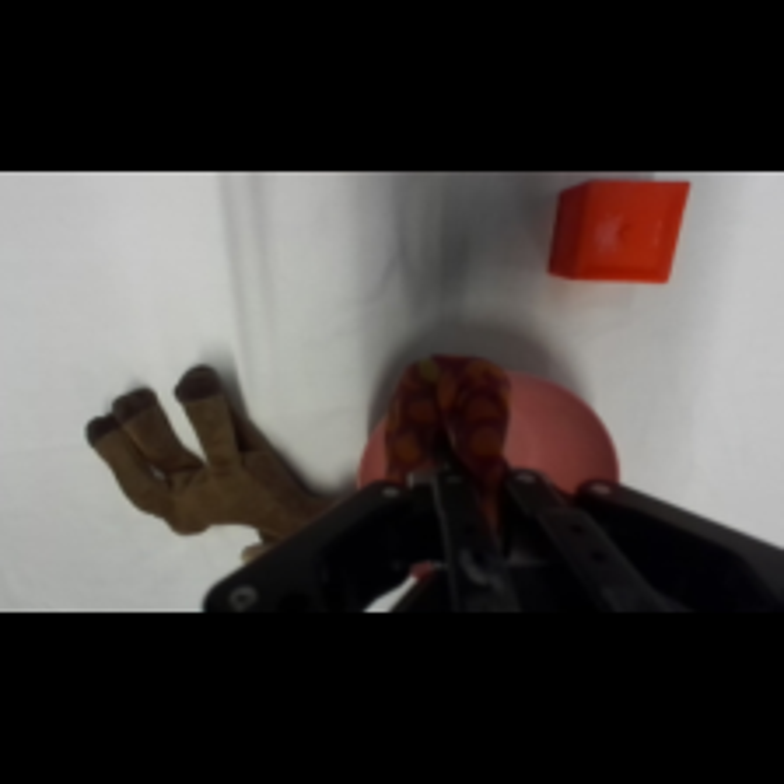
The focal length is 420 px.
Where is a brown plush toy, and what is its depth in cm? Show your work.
Location: (239, 481)
Edge pixels: (154, 514), (250, 428)
Apparent span = √((250 − 154)² + (514 − 428)²) = 129 px
Physical span ≈ 10.0 cm
Depth = focal length × physical span / apparent span = 420 × 10.0 / 129 = 32.6 cm
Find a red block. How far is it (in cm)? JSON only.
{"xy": [624, 232], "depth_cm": 24.7}
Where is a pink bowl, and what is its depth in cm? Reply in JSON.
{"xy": [554, 435], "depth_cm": 32.1}
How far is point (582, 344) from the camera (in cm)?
31.8
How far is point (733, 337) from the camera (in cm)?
30.9
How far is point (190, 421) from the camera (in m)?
0.310
